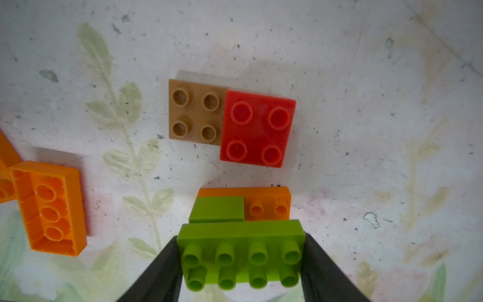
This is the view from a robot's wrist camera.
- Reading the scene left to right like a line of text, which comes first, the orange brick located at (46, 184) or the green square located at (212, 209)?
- the orange brick
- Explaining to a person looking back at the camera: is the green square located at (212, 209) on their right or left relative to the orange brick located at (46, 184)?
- left
